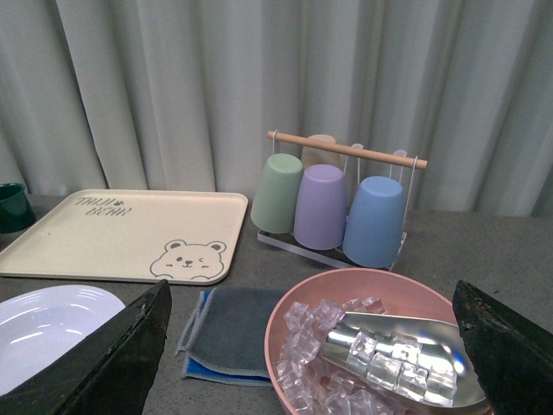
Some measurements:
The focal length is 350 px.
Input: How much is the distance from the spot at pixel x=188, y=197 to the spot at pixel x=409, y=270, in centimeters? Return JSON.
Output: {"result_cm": 45.5}
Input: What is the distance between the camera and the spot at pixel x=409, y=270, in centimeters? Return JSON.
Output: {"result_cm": 54.2}
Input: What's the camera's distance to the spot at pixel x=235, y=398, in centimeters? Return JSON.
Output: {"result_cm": 36.0}
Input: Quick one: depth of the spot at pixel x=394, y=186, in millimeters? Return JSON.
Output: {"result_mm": 435}
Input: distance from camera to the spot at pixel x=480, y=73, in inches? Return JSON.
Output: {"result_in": 23.0}
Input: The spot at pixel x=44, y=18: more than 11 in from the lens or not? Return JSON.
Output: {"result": true}
